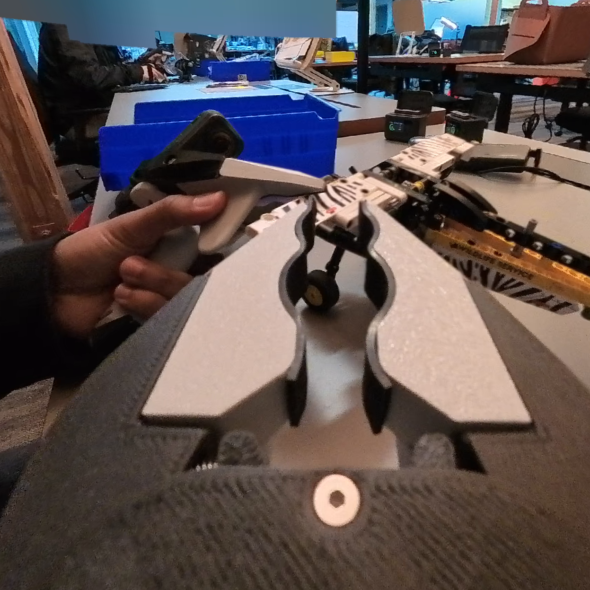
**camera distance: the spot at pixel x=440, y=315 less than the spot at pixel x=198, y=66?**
yes

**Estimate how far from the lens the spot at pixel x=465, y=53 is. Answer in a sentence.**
The camera's distance to the spot at pixel x=465, y=53 comes out to 2800 millimetres.

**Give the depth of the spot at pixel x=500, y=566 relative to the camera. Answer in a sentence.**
Relative to the camera, the spot at pixel x=500, y=566 sits at a depth of 47 millimetres.

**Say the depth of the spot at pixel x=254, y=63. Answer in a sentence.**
From the lens, the spot at pixel x=254, y=63 is about 1730 millimetres away.

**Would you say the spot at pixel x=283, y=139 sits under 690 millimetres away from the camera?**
yes

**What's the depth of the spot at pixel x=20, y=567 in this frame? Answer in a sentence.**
As far as I can tell, the spot at pixel x=20, y=567 is 57 millimetres from the camera.

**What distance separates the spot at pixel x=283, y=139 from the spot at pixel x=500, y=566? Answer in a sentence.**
The 3D distance between the spot at pixel x=283, y=139 and the spot at pixel x=500, y=566 comes to 470 millimetres.

